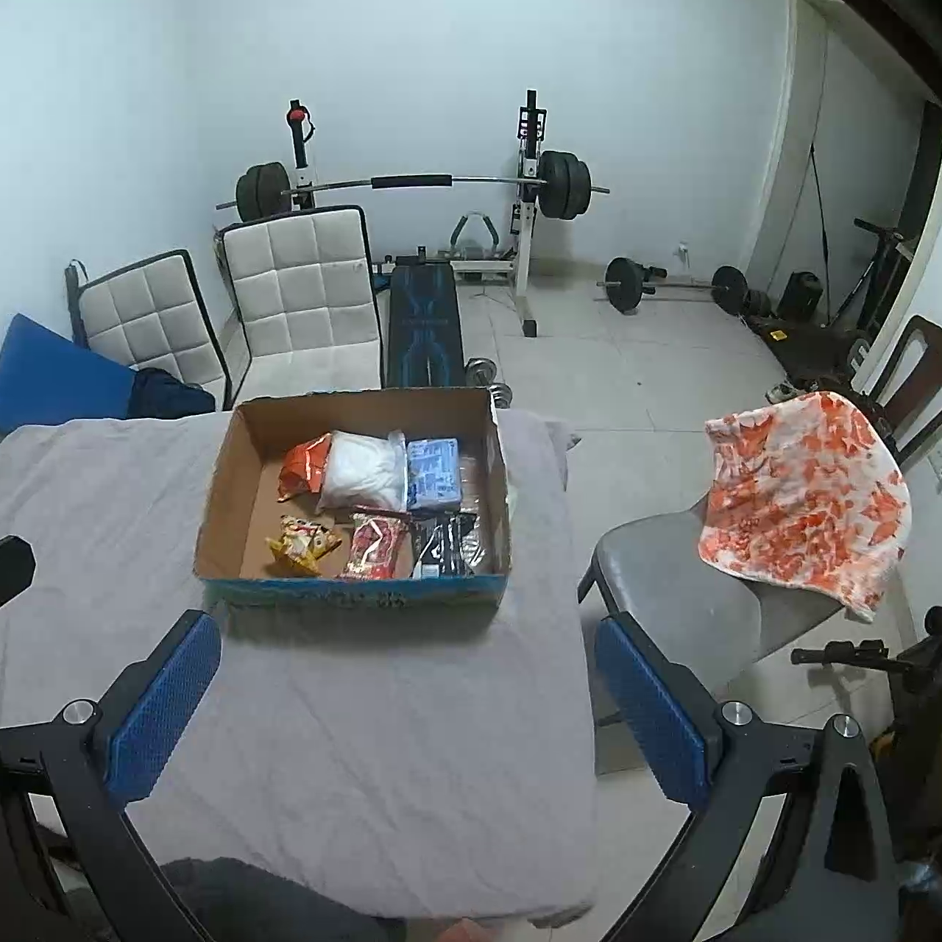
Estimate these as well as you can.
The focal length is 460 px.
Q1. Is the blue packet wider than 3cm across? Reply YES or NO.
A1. YES

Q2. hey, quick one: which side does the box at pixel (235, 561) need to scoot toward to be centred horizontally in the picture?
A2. right

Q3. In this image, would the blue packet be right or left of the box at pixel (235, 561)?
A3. right

